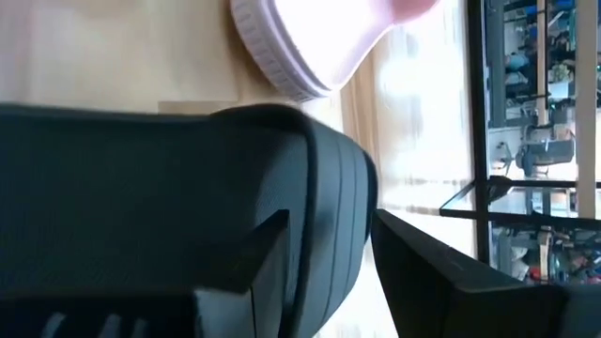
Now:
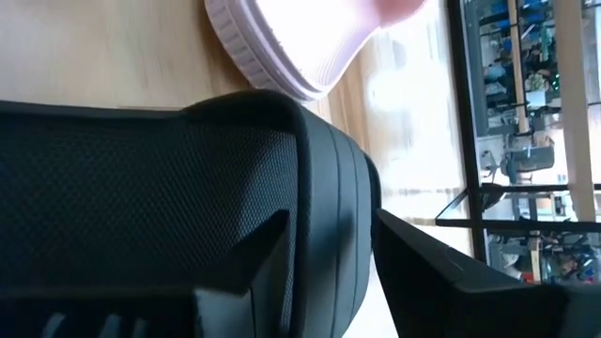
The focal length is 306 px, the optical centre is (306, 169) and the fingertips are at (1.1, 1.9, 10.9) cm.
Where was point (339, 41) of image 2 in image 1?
[352, 40]
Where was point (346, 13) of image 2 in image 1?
[362, 13]
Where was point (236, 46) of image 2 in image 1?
[258, 49]
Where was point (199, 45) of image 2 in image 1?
[225, 46]
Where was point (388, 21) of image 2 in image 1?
[401, 17]
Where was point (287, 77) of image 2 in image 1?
[303, 77]
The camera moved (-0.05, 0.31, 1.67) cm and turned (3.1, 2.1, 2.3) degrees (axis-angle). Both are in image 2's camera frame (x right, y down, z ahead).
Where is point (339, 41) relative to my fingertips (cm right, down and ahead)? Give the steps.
Match in image 1: (352, 40)
Lens distortion: small
Without the rotation = (352, 40) rotated by (-3.1, -2.1, -2.3) degrees = (335, 58)
Disparity in y = 58 - 41 = 17 px
Pixels from centre = 58 - 169 = -111 px
Depth = (focal length * move down - pixels from centre * move ahead) / disparity = (306 * 0.31 - (-111) * 1.67) / 17 = (94.86 - (-185.37)) / 17 = 280.23 / 17 = 16.5 cm
Right of the camera = (x - centre x) * depth / focal length = (339 - 306) * 16.5 / 306 = 1.8 cm
Down from the camera = (y - centre y) * depth / focal length = (41 - 169) * 16.5 / 306 = -6.9 cm
From the fingertips = (right, down, depth) - fingertips = (1.8, -6.9, 16.5) - (1.1, 1.9, 10.9) = (0.7, -8.8, 5.6) cm
If I closed now, would that point be between the fingertips? no
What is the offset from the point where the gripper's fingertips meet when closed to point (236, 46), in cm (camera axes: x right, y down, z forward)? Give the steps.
Match in image 1: (258, 49)
Lens distortion: small
Without the rotation = (258, 49) rotated by (-3.1, -2.1, -2.3) degrees = (243, 69)
Disparity in y = 69 - 46 = 23 px
Pixels from centre = 69 - 169 = -100 px
Depth = (focal length * move down - pixels from centre * move ahead) / disparity = (306 * 0.31 - (-100) * 1.67) / 23 = (94.86 - (-167)) / 23 = 261.86 / 23 = 11.4 cm
Right of the camera = (x - centre x) * depth / focal length = (236 - 306) * 11.4 / 306 = -2.6 cm
Down from the camera = (y - centre y) * depth / focal length = (46 - 169) * 11.4 / 306 = -4.6 cm
From the fingertips = (right, down, depth) - fingertips = (-2.6, -4.6, 11.4) - (1.1, 1.9, 10.9) = (-3.7, -6.5, 0.5) cm
If I closed now, would that point be between the fingertips? no
